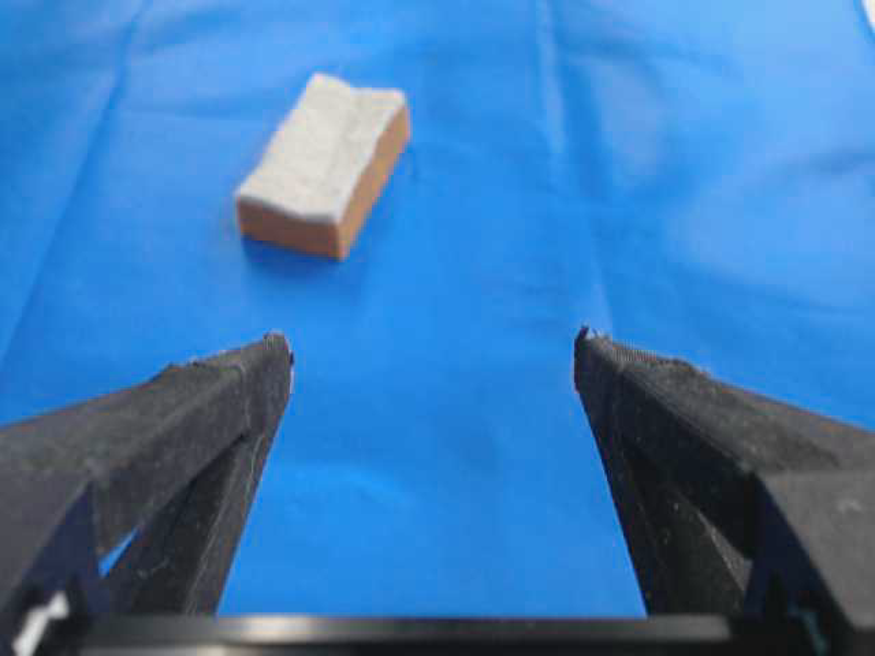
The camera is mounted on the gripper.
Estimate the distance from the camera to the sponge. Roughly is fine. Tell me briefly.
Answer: About 18 inches from the camera.
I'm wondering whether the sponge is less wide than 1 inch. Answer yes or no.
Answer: No
